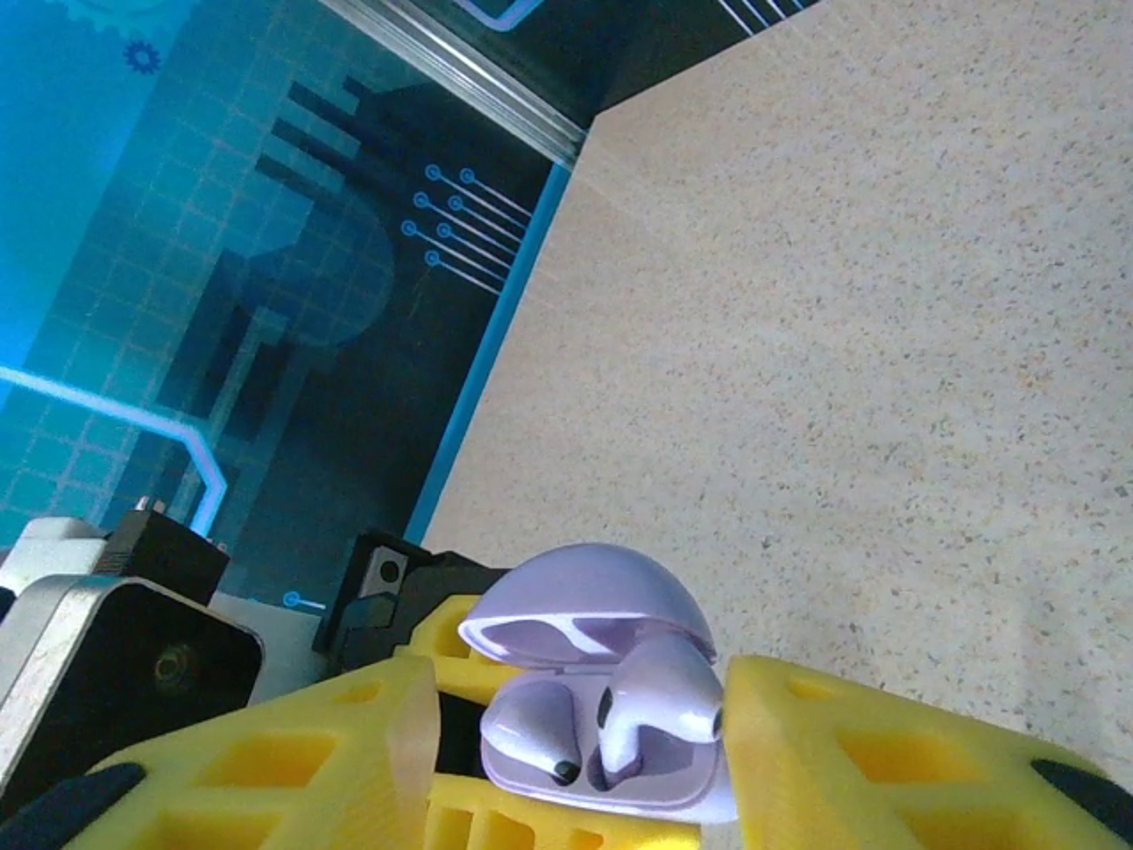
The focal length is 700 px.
The photo places the case at a depth of 10.9 centimetres.
To fit around the earbud at <528, 721>, the fingers should spread 1.6 centimetres.
The earbud at <528, 721> sits 11.0 centimetres from the camera.
